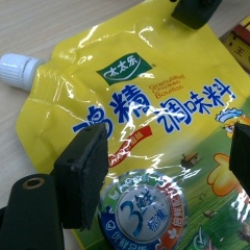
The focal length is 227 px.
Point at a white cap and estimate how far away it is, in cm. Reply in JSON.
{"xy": [18, 71], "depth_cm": 13.3}
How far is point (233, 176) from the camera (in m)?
0.12
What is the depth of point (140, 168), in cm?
11.9
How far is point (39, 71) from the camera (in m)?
0.14
